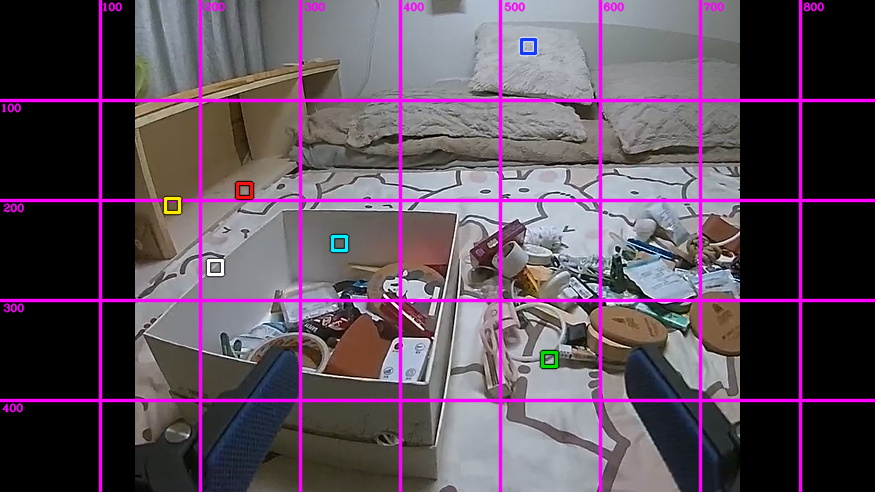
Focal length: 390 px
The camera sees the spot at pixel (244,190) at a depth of 91.4 centimetres.
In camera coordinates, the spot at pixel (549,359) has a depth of 40.5 centimetres.
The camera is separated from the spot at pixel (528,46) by 111.0 centimetres.
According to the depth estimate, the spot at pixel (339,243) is 55.0 centimetres from the camera.
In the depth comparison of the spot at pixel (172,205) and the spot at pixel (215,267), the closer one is the spot at pixel (215,267).
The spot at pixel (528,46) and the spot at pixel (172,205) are 115.7 centimetres apart.
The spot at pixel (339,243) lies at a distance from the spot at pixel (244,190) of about 52.9 centimetres.
